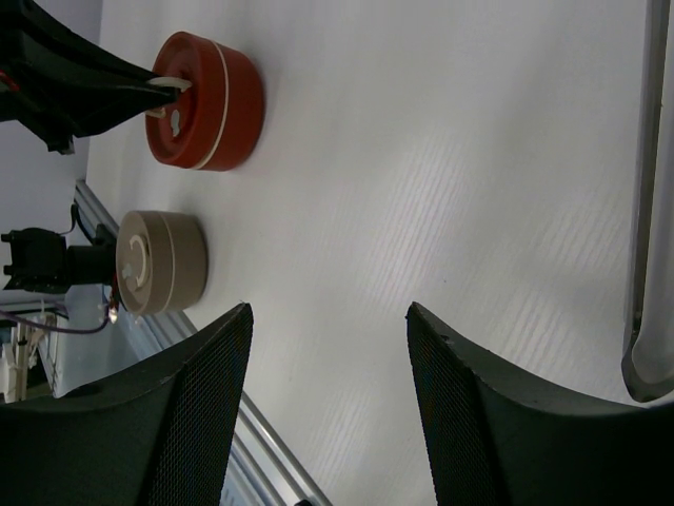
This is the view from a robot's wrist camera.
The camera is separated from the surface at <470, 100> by 0.230 meters.
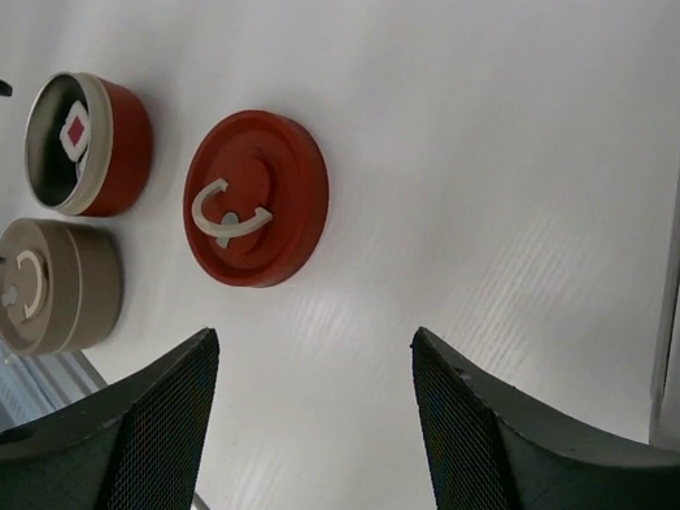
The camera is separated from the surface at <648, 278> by 0.214 meters.
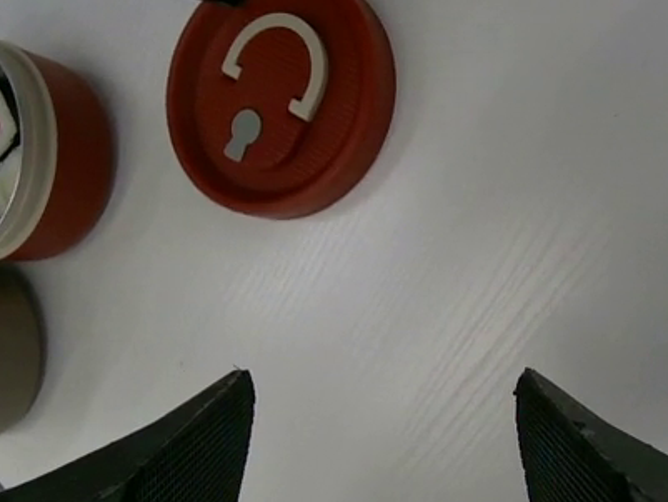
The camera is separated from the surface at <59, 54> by 0.397 meters.
